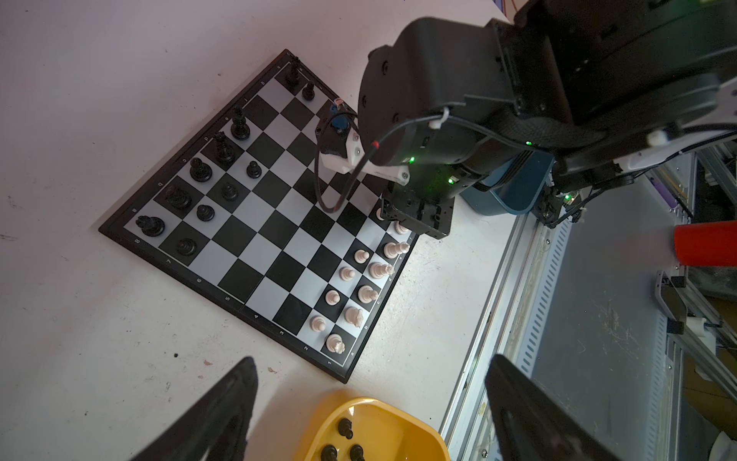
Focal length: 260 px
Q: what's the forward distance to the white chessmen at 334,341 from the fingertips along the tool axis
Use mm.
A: 142mm from the fingertips.
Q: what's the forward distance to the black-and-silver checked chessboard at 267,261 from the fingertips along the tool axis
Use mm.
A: 178mm from the fingertips.
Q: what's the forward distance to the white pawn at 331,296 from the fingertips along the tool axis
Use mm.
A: 169mm from the fingertips.
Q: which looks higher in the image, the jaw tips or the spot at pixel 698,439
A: In the image, the jaw tips appear higher than the spot at pixel 698,439.
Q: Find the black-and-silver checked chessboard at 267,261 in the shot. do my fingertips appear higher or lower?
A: The fingertips are lower in the shot.
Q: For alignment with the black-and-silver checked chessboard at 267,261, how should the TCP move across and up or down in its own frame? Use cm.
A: It's 11.1cm to the left and 7.3cm down in the gripper's frame.
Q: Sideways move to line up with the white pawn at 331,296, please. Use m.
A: Looks like 0.041m to the left.
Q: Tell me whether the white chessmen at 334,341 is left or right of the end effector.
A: Pretty sure it's left.
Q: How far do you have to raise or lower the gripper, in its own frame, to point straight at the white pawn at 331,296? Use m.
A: The gripper's vertical error to the white pawn at 331,296, expressed in its own frame, is 0.112m down.
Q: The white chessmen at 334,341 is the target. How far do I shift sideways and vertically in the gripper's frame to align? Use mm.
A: The alignment correction needed for the white chessmen at 334,341 in gripper coordinates is 38mm to the left and 149mm down.
